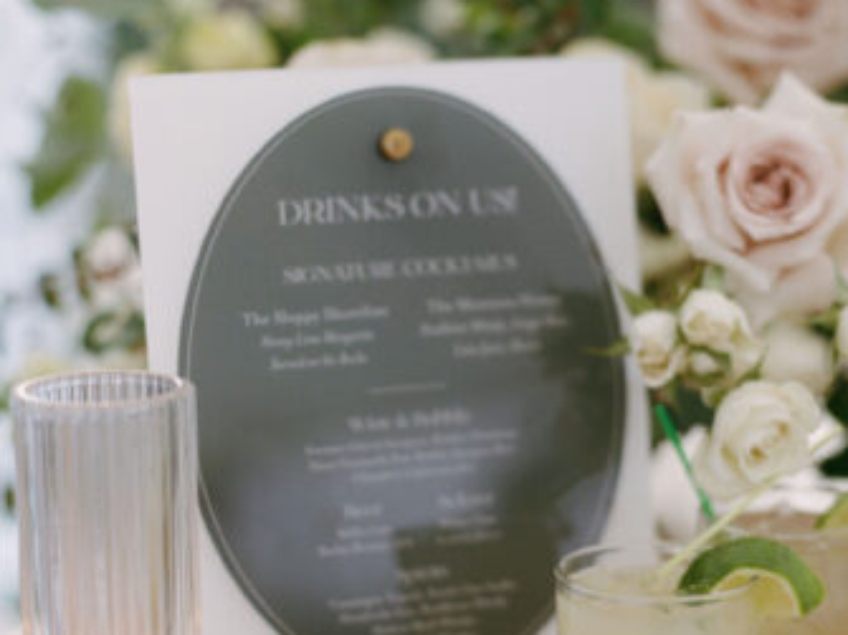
Q: length the lime wedge seen at (x=763, y=570) please
Use centimetres.
A: 4
Q: Would you say the lime wedge seen at (x=763, y=570) is wider than 1.3cm?
A: yes
Q: Estimate the camera's range to the ribbed glass votive. Use centimetres.
A: 77
Q: If you measured straight from the dark oval menu placard seen at (x=403, y=383) to the lime wedge seen at (x=763, y=570) with a ruler, what would you get? Use centimetres.
A: 16
